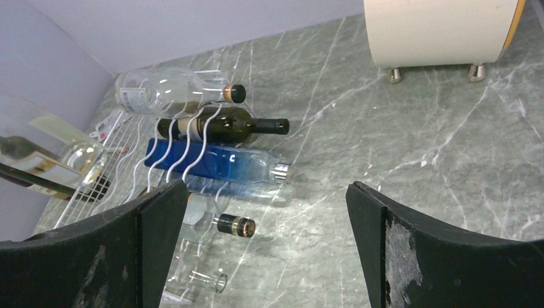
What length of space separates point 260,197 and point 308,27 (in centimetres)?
44.0

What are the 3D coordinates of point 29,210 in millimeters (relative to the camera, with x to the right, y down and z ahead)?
(-651, 153, 724)

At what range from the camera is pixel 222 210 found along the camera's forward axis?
20.40 inches

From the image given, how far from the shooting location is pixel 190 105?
1.609 ft

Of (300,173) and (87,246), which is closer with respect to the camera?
(87,246)

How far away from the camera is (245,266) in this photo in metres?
0.45

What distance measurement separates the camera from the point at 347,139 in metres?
0.49

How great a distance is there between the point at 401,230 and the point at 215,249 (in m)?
0.45

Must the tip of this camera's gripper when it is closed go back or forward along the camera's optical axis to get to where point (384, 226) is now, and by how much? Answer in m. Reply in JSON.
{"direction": "back", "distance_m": 0.051}

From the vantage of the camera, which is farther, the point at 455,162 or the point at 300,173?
the point at 300,173

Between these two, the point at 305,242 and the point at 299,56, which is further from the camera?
the point at 299,56

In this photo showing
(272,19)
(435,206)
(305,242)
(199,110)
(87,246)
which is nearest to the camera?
(87,246)

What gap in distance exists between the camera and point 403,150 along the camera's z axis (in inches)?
17.41

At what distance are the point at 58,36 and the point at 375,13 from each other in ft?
3.01

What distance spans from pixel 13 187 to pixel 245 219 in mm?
676

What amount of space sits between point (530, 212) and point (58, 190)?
841mm

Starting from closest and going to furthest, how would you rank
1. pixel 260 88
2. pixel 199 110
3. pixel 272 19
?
pixel 199 110, pixel 260 88, pixel 272 19

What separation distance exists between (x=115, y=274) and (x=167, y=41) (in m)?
0.85

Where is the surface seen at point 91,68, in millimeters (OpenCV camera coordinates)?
(-610, -277, 905)

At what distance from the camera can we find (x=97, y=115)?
34.04 inches

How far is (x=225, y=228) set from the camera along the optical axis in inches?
16.85

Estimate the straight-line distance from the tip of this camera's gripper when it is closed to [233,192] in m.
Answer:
0.39

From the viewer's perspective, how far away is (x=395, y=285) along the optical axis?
9.0 centimetres

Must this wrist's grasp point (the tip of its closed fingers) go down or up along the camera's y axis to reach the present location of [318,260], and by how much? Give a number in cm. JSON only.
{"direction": "down", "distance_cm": 14.1}

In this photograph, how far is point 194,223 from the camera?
18.52 inches

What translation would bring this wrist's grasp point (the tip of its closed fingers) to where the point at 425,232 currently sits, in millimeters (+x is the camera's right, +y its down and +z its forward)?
(47, 3, -73)

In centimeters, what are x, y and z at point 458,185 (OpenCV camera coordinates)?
(25.5, 4.6, 38.8)
